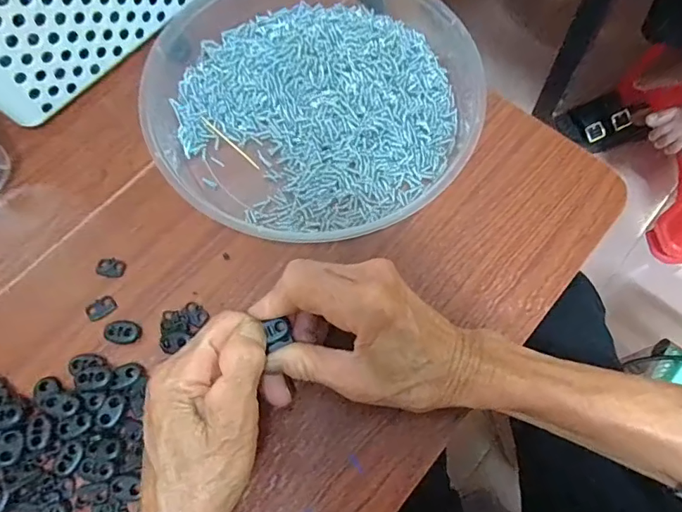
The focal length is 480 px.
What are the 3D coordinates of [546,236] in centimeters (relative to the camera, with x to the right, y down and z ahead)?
(14.8, -1.4, 33.1)

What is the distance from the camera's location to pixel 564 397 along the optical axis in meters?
0.241

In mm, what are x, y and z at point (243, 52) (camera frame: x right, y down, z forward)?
(-75, -158, 403)

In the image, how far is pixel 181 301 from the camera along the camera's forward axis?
0.331m

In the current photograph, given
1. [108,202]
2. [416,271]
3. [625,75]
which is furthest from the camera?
[625,75]

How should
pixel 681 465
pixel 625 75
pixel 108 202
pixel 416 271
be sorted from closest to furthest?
pixel 681 465 < pixel 416 271 < pixel 108 202 < pixel 625 75

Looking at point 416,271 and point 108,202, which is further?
point 108,202

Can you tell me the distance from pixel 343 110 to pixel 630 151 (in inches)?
41.59

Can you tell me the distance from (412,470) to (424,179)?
0.201 m

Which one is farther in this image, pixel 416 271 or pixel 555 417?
pixel 416 271

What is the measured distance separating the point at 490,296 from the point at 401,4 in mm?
1043

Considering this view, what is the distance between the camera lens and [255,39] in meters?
0.411

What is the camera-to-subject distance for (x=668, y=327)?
0.838 metres

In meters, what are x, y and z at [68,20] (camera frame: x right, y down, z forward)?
(-0.188, -0.162, 0.371)

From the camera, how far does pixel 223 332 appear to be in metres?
0.257

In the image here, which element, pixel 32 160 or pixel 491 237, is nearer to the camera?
pixel 491 237

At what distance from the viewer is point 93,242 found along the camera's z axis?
0.356m

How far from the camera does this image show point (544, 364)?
0.258m

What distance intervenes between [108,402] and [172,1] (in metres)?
0.323

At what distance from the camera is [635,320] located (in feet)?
2.813

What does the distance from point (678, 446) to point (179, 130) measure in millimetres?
385

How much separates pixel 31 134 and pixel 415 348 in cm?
35.2

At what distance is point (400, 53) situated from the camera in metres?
0.381
